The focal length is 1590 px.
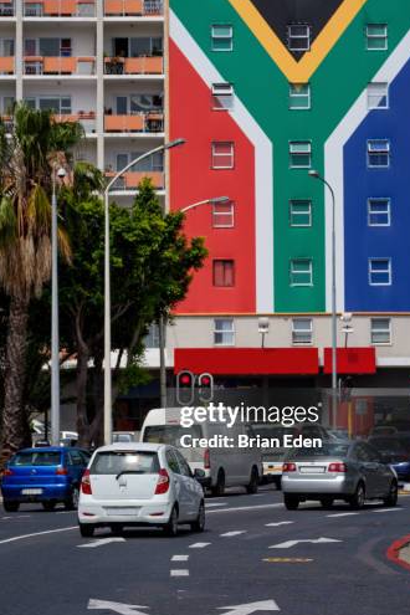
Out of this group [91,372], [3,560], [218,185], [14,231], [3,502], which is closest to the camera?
[3,560]

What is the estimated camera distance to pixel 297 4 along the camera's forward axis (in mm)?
79052

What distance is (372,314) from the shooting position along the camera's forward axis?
255ft

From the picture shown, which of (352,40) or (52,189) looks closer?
(52,189)

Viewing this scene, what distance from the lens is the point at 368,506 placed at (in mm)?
36954

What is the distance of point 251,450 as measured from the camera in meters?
44.2

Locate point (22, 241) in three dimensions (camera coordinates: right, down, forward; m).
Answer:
(-5.32, -1.92, 46.49)

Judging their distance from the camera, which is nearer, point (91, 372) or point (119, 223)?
point (119, 223)

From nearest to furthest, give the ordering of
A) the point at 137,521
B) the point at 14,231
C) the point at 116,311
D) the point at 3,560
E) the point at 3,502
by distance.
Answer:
the point at 3,560
the point at 137,521
the point at 3,502
the point at 14,231
the point at 116,311

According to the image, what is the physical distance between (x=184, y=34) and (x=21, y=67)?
27.5 feet

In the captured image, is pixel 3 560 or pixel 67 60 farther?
pixel 67 60

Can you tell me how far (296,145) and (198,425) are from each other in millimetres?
38497

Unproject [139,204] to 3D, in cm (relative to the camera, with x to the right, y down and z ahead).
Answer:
(-225, -356, 5495)

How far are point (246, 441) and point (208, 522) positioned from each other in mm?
12760

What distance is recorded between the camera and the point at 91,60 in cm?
7963

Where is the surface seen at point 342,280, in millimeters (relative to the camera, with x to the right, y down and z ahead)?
(6710, -1336, 77608)

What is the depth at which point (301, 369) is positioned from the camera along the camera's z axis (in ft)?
244

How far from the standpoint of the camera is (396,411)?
57.4 m

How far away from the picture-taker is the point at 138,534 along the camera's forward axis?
26991mm

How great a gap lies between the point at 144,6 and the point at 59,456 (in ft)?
154

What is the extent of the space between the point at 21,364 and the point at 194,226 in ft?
103

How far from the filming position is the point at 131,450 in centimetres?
2605

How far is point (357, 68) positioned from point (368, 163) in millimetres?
4749
